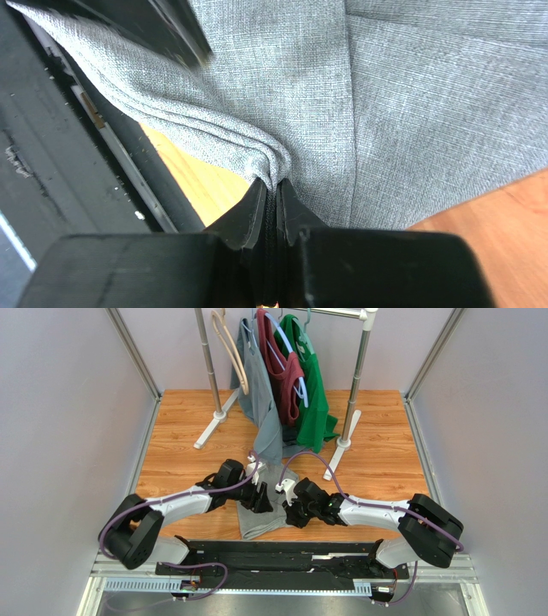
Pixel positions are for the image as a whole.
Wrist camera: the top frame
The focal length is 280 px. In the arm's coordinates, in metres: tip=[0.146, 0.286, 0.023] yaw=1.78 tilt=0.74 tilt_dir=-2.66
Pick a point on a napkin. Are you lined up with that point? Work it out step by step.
Napkin: at (398, 109)
Spot straight below the gripper: (274, 179)
Error right in the image ≈ 0.064 m
Error up in the image ≈ 0.040 m
Image right, in the arm's axes = (cos(yaw), sin(yaw)) = (cos(1.78), sin(1.78)) = (-0.208, 0.978)
Image up, in the arm's axes = (-sin(yaw), cos(yaw)) = (-0.978, -0.208)
Move = error right · image right + error up · image up = 0.064 · (-0.208, 0.978) + 0.040 · (-0.978, -0.208) = (-0.052, 0.054) m
Goal = tip + move = (0.146, 0.286) + (-0.052, 0.054) = (0.094, 0.340) m
Distance to move = √((-0.052)² + 0.054²) = 0.075 m
Lined up (within 0.02 m)? 0.075 ≥ 0.02, so no
